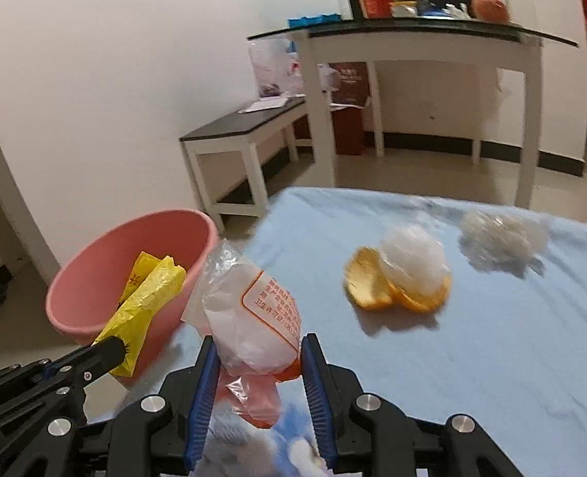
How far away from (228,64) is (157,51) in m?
0.459

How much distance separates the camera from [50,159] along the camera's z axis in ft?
2.198

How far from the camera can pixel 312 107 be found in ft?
2.758

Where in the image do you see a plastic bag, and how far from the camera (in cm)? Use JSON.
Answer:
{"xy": [248, 314], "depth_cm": 11.9}

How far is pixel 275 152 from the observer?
1.854m

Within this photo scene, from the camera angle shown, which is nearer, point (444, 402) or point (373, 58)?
point (444, 402)

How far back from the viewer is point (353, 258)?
0.958 ft

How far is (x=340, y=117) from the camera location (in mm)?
1817

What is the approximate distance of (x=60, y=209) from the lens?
722 mm

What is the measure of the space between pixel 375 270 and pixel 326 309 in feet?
0.192

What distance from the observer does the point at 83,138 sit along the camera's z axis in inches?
29.93

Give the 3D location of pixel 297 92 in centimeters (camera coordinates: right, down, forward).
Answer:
(3.5, -79.7, 160.5)

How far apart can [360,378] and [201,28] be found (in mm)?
1441

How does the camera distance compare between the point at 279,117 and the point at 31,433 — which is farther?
the point at 279,117

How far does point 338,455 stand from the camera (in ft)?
0.197

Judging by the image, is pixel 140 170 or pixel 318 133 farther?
pixel 140 170

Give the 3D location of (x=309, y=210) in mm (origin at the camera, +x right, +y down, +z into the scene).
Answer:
(21, -36, 406)

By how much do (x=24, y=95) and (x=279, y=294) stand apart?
91.3cm
